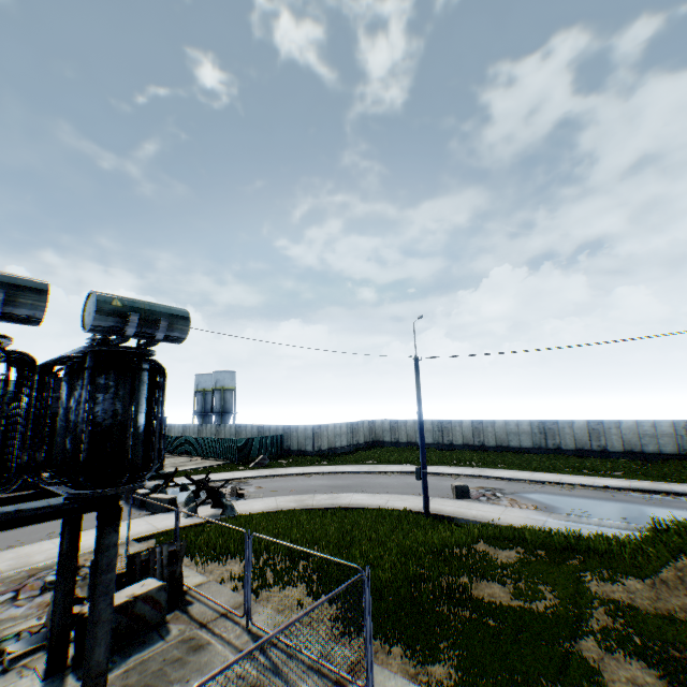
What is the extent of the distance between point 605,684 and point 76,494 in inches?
387

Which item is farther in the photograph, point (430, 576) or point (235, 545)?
point (235, 545)

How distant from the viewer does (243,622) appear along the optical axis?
8688mm

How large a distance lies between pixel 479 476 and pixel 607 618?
1871 centimetres

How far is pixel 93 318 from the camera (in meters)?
6.15

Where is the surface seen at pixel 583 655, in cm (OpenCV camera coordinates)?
(482, 627, 691)

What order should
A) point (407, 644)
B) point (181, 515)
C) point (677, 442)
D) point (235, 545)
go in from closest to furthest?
point (407, 644) → point (235, 545) → point (181, 515) → point (677, 442)

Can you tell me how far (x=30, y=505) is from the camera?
20.9 meters

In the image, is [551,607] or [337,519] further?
[337,519]

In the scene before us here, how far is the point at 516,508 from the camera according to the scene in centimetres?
1738

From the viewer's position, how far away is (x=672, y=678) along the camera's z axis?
6.23 metres

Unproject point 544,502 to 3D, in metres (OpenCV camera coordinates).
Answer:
(11.04, 8.74, 18.84)

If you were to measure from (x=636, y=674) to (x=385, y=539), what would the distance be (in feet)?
25.5

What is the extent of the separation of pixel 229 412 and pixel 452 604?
58146 mm

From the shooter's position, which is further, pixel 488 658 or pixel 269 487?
pixel 269 487

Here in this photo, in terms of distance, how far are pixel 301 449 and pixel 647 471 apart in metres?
30.5

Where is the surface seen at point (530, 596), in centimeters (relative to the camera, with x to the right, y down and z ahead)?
(487, 658, 894)

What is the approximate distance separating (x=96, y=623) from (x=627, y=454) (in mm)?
39272

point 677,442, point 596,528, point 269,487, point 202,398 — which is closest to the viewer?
point 596,528

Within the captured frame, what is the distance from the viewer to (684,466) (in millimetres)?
24562

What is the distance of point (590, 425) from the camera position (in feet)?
108

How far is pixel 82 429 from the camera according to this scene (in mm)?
6727

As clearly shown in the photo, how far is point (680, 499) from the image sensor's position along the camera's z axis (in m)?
18.7
